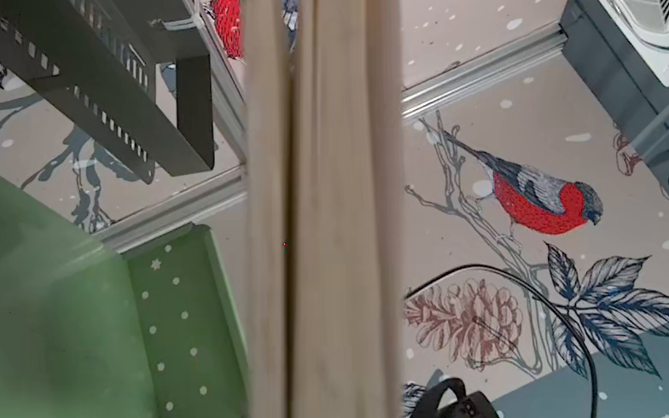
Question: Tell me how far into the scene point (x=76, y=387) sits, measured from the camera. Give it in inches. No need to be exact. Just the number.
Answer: 14

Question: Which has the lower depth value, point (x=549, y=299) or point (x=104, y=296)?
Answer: point (x=104, y=296)

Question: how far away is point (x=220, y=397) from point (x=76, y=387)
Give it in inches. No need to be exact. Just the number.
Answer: 6

